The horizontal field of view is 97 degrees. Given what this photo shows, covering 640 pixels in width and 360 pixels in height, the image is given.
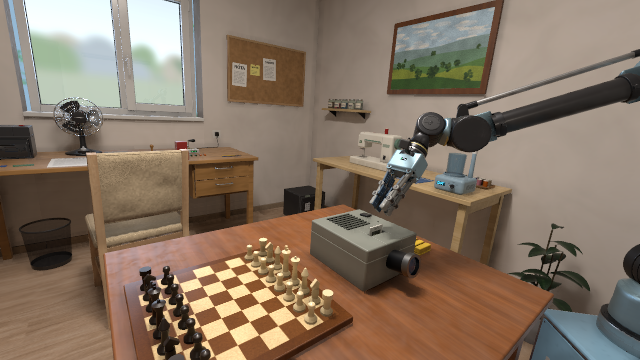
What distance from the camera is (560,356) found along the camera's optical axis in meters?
0.805

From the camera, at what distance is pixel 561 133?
1.651 m

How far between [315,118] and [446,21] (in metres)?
1.730

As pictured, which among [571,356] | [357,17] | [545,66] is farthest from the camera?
[357,17]

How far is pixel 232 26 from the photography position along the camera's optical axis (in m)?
2.665

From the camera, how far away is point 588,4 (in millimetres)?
1512

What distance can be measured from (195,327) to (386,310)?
38.9 cm

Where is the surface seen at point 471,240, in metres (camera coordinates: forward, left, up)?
(2.117, -1.131, -0.452)

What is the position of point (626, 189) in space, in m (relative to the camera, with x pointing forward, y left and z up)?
(1.469, -1.588, -0.049)

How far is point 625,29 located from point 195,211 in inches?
129.78

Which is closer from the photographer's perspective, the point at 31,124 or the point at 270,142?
the point at 31,124

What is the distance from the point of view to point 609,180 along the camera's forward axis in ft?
4.969

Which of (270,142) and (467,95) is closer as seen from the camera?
(467,95)

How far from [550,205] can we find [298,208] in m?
2.053

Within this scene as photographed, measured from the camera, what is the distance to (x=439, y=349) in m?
0.528

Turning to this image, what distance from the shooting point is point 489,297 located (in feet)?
2.278

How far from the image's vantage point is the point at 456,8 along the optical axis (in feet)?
6.691

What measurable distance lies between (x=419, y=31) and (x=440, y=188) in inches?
53.18

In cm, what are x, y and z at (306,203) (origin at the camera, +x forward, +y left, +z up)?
(299.3, 14.3, -24.8)

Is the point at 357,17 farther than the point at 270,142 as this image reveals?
No

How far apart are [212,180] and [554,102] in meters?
2.115

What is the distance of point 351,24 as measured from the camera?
9.313 ft

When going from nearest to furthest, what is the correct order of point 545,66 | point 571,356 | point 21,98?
point 571,356 → point 545,66 → point 21,98
